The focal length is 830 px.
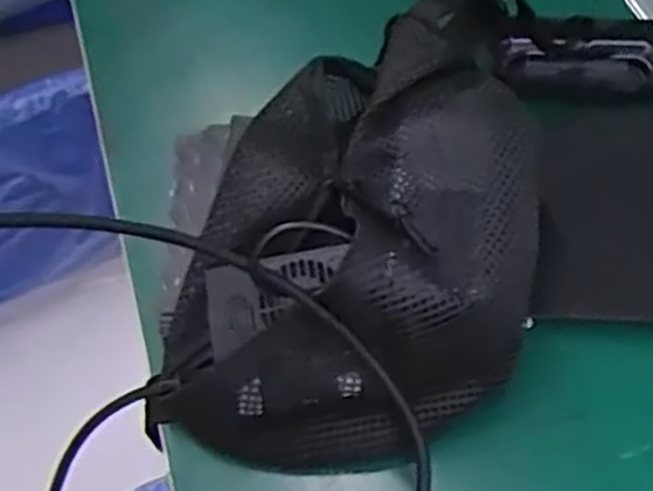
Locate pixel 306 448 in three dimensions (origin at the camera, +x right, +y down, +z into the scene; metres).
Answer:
(-0.009, 0.093, 0.386)

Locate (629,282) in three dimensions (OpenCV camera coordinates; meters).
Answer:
(0.200, 0.025, 0.533)

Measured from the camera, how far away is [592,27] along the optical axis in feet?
1.634

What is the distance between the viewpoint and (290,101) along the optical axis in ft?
1.337

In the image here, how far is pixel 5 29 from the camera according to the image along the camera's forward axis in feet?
4.755

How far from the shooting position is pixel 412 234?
36.0 centimetres

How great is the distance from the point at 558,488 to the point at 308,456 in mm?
116

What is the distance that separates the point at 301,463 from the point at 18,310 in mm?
662

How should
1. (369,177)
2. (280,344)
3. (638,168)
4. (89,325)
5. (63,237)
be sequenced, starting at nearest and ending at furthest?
(280,344) → (369,177) → (638,168) → (63,237) → (89,325)

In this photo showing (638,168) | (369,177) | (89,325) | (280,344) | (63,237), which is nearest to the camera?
(280,344)

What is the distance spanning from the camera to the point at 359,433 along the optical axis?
38.0cm

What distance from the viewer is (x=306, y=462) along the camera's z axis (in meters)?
0.390

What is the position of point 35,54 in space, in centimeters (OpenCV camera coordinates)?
(-49.6, -32.9, 145.9)

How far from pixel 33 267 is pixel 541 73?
0.564m

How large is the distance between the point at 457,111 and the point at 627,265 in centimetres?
20.1

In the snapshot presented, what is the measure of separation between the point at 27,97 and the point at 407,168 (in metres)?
0.471

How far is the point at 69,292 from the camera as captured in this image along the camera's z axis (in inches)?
37.96

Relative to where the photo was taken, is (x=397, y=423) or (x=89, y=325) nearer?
(x=397, y=423)

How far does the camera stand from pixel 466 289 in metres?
0.351

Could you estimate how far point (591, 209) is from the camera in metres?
0.496

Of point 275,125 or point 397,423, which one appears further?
point 275,125

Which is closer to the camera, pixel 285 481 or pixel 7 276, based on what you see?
pixel 285 481

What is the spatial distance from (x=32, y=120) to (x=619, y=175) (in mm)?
520
